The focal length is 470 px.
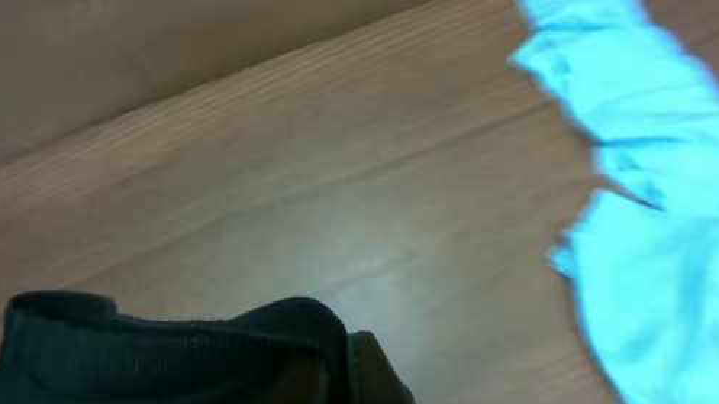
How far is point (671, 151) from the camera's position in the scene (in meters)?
0.44

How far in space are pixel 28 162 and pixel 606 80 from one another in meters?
0.59

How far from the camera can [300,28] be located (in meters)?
0.50

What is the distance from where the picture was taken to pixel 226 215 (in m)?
0.44

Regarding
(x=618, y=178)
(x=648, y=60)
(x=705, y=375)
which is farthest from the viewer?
(x=648, y=60)

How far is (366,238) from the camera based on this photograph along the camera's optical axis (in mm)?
428

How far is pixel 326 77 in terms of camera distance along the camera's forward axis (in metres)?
0.49

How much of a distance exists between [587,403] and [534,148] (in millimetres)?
224

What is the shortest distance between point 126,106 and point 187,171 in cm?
10.5

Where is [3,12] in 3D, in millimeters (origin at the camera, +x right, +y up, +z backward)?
(-269, 143, -335)

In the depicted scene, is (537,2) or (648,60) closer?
(648,60)

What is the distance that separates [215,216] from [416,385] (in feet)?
0.76

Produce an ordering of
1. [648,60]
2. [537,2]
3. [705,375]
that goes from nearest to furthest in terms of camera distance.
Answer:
1. [705,375]
2. [648,60]
3. [537,2]

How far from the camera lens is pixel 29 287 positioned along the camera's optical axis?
1.372ft

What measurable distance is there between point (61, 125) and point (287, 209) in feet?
0.83

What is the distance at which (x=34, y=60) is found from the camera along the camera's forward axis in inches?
15.04

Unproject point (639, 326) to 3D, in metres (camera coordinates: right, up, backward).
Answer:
(0.223, -0.099, -0.386)

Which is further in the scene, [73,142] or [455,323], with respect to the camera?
[73,142]

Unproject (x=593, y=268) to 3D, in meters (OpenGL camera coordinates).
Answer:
(0.196, -0.056, -0.404)

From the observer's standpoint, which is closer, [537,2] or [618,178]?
[618,178]

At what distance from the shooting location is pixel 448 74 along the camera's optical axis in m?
0.49

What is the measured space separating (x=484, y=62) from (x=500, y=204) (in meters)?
0.16

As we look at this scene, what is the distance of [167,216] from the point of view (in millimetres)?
441
